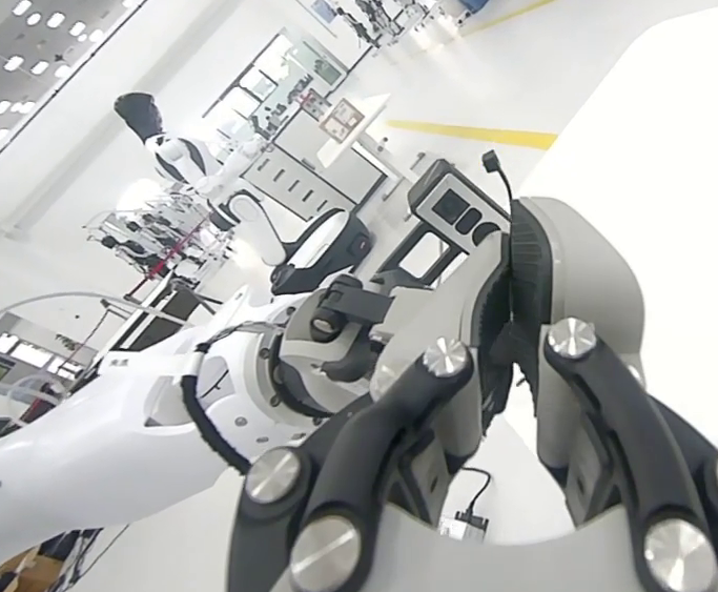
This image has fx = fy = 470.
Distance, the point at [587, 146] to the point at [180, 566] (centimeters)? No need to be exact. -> 274 centimeters.
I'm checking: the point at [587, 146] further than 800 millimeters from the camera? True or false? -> False.
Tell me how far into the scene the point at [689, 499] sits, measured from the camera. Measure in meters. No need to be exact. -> 0.06 meters.
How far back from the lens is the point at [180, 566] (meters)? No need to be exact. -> 2.70 meters.
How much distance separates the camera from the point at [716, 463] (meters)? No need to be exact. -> 0.06 meters.
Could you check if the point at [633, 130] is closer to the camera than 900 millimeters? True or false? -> True.
